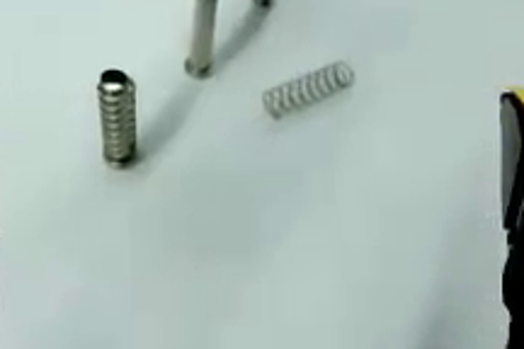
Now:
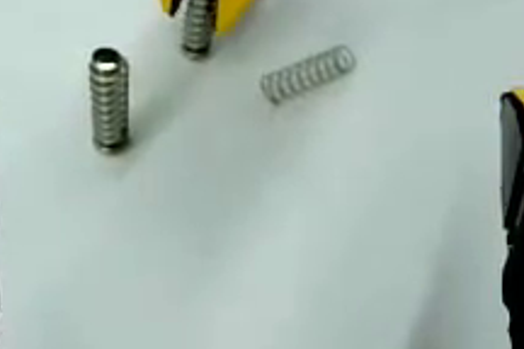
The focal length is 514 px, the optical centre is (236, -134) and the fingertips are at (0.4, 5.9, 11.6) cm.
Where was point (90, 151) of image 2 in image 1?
[100, 165]
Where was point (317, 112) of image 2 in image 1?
[318, 126]
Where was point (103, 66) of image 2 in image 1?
[110, 86]
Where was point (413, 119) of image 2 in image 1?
[412, 131]
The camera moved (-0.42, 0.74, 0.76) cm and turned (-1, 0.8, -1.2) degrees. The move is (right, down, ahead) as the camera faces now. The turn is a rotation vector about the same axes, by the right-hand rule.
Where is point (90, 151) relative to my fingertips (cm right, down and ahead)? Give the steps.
In image 1: (100, 165)
Lens distortion: too large to triangulate
Depth by eye: about 19.9 cm
Right of the camera: about -6.6 cm
Down from the camera: about 12.8 cm
Offset = (right, down, depth) - fingertips = (-6.6, 12.8, 19.9) - (0.4, 5.9, 11.6) = (-7.0, 6.9, 8.3) cm
Is that point where the fingertips would close? no
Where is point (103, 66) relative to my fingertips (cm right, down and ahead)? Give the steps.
In image 1: (110, 86)
Lens distortion: too large to triangulate
Depth by eye: about 17.9 cm
Right of the camera: about -5.0 cm
Down from the camera: about 7.6 cm
Offset = (right, down, depth) - fingertips = (-5.0, 7.6, 17.9) - (0.4, 5.9, 11.6) = (-5.4, 1.7, 6.3) cm
Is that point where the fingertips would close? no
